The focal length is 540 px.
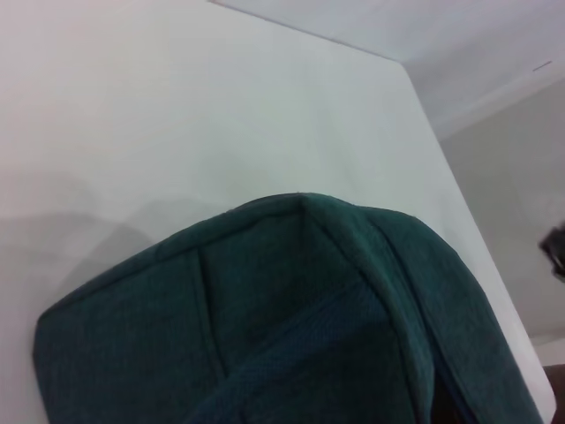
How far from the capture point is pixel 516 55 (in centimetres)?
105.9

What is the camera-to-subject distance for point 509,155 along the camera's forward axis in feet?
5.27

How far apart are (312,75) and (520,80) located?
2.919ft

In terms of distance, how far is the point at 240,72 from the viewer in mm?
501

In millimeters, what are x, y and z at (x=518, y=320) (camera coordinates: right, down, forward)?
(373, 164, 840)

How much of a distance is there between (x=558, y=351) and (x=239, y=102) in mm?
1584

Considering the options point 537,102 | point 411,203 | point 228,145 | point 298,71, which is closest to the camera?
point 228,145

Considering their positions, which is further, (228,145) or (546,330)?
(546,330)

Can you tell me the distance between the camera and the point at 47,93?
0.33 metres

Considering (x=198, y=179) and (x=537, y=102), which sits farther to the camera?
(x=537, y=102)

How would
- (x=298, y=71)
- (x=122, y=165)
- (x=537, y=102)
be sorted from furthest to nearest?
(x=537, y=102), (x=298, y=71), (x=122, y=165)

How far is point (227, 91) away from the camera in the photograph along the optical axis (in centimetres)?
47.5

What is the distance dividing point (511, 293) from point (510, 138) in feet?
1.60

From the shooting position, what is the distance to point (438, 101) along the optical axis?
1193 millimetres

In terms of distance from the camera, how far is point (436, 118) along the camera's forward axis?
136.2cm

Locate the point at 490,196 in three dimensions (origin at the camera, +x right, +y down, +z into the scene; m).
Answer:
(0.653, -0.055, 1.659)

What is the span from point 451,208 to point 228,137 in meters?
0.45

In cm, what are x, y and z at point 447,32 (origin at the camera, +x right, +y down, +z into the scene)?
(25.0, -26.8, 79.9)

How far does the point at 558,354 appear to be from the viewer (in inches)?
66.07

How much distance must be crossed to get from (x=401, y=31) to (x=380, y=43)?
32 mm

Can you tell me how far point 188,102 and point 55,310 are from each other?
0.699ft

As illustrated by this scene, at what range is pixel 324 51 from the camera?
0.66 meters

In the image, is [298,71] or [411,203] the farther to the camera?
[411,203]
